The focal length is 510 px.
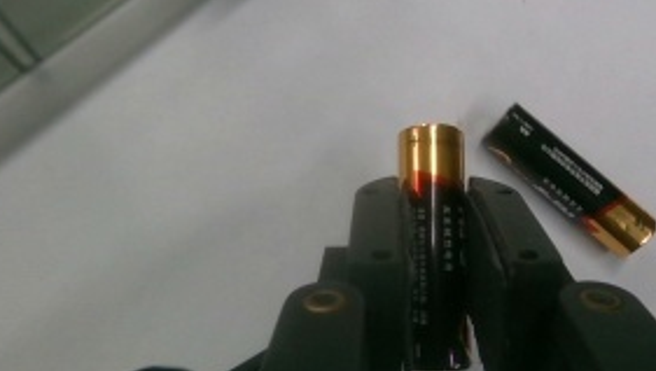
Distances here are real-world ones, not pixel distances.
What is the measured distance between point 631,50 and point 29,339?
0.184 m

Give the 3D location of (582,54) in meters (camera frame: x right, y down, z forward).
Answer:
(0.081, -0.042, 0.153)

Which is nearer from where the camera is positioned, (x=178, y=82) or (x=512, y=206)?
(x=512, y=206)

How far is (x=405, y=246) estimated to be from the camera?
8.2cm

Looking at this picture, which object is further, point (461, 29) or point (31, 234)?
point (461, 29)

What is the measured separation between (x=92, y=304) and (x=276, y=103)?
6.4 centimetres

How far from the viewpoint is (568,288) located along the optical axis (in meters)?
0.069

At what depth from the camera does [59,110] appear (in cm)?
12.8

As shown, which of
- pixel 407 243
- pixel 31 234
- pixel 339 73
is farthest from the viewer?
pixel 339 73

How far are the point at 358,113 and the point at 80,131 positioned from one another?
0.068 m

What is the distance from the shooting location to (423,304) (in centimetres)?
9.4

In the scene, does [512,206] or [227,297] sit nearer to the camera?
[512,206]

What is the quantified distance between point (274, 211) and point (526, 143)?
0.066 m

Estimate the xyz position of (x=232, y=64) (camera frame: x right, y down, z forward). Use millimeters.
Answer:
(-25, -32, 136)

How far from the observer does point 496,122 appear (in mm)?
141

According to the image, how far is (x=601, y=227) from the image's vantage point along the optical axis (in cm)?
12.4

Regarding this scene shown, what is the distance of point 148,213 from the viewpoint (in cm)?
12.4

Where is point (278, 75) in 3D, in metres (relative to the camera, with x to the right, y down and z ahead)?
(-0.013, -0.029, 0.137)

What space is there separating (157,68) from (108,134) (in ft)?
0.067

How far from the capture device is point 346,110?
5.39 inches

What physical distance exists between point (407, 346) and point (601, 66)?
0.121 m

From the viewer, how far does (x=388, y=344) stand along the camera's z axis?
0.075 meters

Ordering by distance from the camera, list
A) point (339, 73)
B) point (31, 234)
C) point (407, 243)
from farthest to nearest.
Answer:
point (339, 73)
point (31, 234)
point (407, 243)
